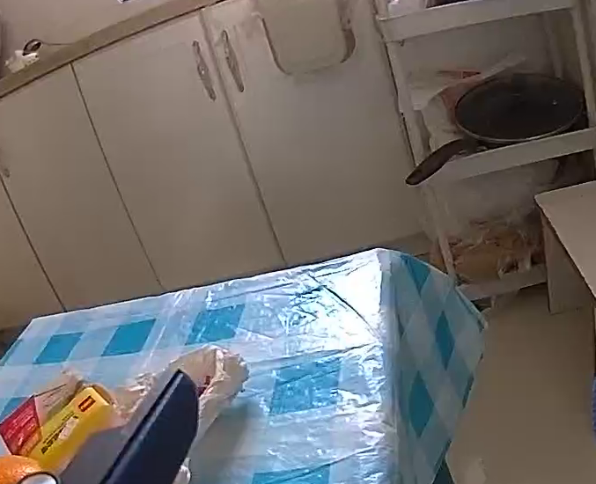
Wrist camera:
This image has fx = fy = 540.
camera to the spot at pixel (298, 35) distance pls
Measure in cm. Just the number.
101.1
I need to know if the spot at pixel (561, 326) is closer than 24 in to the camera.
no
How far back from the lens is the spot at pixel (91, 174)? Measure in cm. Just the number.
134.4
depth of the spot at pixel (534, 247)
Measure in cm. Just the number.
101.2
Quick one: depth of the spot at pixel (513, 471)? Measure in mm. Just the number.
719
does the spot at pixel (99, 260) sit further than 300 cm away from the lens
no
